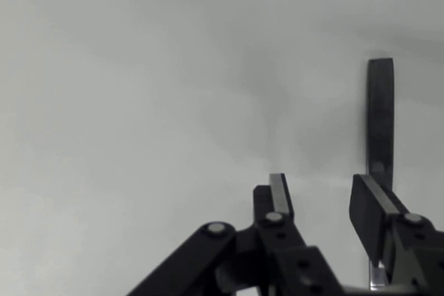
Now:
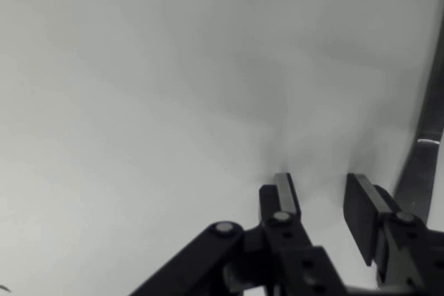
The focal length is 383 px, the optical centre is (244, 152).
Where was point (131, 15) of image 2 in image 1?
[135, 197]
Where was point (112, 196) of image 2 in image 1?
out of view
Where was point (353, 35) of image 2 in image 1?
[313, 210]
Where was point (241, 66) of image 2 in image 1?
hidden
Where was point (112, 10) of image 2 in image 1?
[120, 193]
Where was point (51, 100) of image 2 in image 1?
[70, 257]
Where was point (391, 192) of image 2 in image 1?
out of view
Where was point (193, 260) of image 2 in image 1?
on the gripper
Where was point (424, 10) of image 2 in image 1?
hidden
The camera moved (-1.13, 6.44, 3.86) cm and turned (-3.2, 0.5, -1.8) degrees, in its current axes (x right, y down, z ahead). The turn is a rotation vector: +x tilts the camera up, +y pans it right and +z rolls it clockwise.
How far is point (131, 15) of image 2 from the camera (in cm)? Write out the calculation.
In image 1: (135, 197)
Lens distortion: small
With the camera's turn undone = (135, 197) rotated by (3.2, -0.5, 1.8) degrees = (131, 172)
Disparity in y = 172 - 15 = 157 px
Pixels from centre = 172 - 152 = 20 px
Depth = (focal length * move down - pixels from centre * move ahead) / disparity = (383 * 6.44 - 20 * 3.86) / 157 = (2466.52 - 77.2) / 157 = 2389.32 / 157 = 15.2 cm
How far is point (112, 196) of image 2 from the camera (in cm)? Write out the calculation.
In image 1: out of view, so can't triangulate
Estimated depth ≈ 18.1 cm
